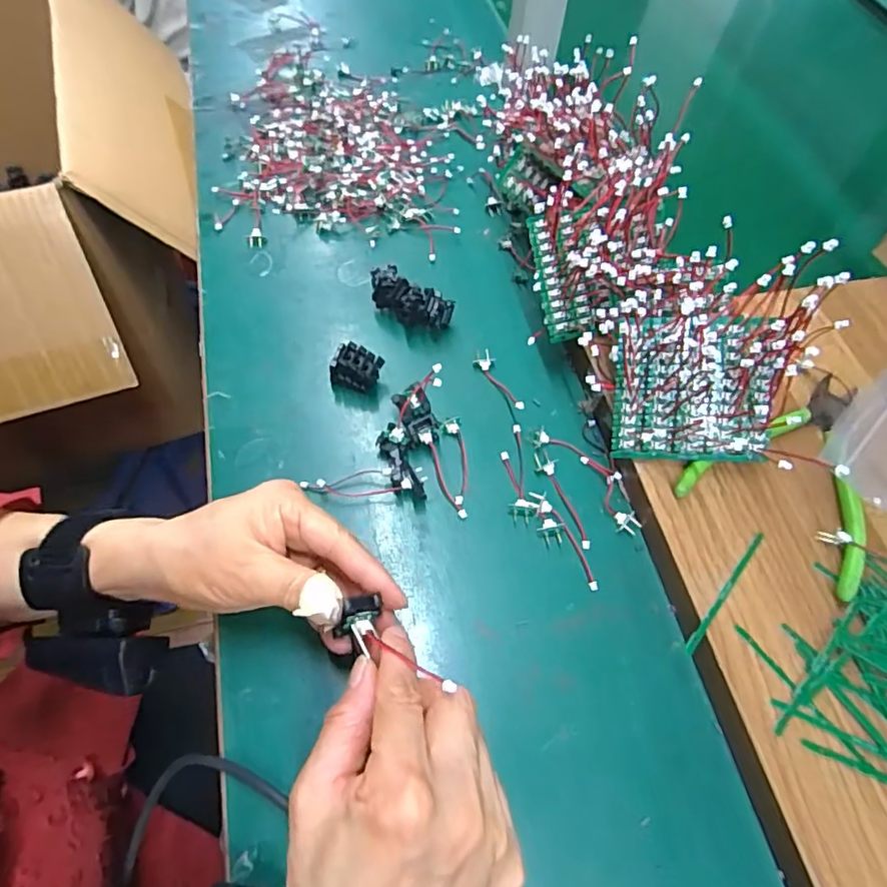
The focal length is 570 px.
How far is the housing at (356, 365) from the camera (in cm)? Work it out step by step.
Edge pixels: (330, 361), (379, 377)
True span parallel to the image plane ~ 3.5 cm
Apparent span = sqrt((379 - 330)**2 + (377 - 361)**2) = 52 px
Depth = focal length * true span / apparent span = 570 * 3.5 / 52 = 38.4 cm
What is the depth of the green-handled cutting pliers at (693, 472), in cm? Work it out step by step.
Edge pixels: (683, 468), (861, 581)
True span parallel to the image plane ~ 12.6 cm
Apparent span = sqrt((861 - 683)**2 + (581 - 468)**2) = 211 px
Depth = focal length * true span / apparent span = 570 * 12.6 / 211 = 34.0 cm
